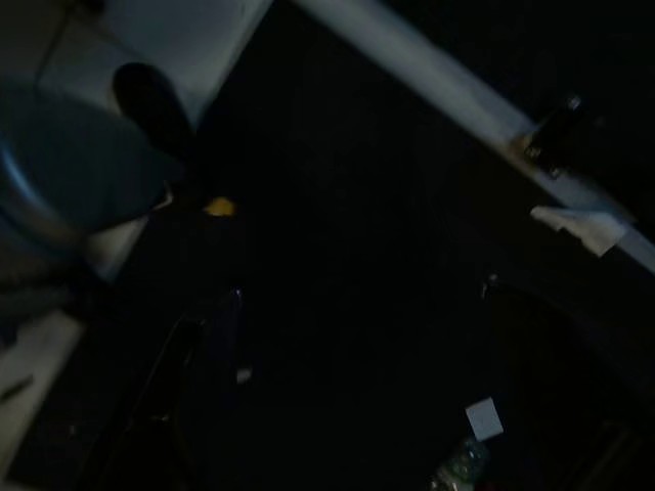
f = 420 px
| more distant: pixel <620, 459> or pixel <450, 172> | Pixel <450, 172> |
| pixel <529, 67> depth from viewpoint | 56.5 cm |
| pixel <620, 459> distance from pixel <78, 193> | 25.7 cm |
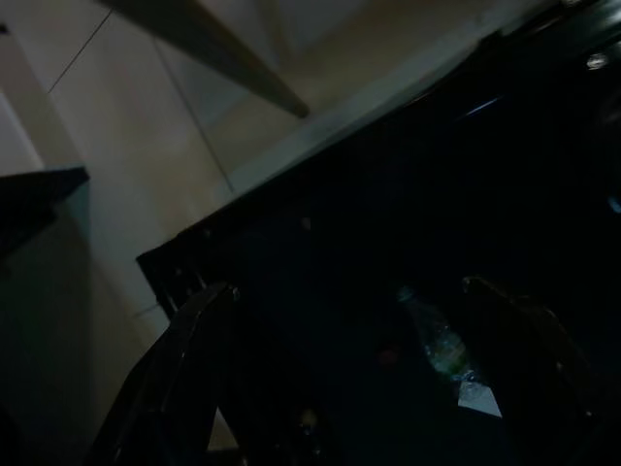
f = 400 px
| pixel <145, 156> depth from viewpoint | 82.0 cm |
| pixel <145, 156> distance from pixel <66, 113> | 21.0 cm |
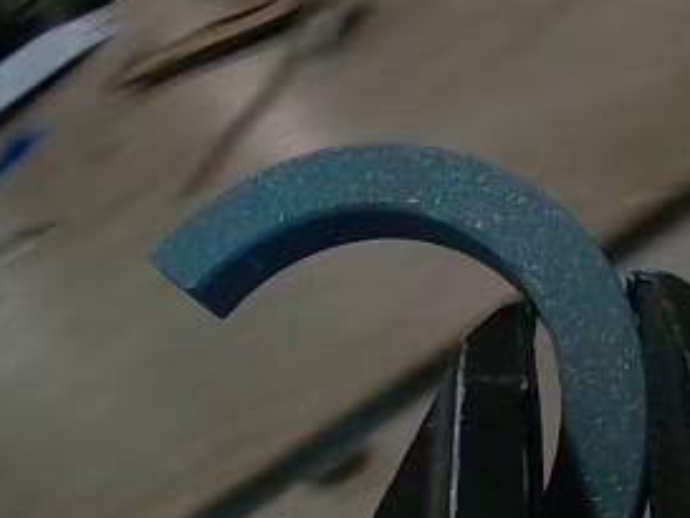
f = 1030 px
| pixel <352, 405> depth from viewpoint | 35.0 cm |
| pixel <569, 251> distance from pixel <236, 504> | 27.4 cm |
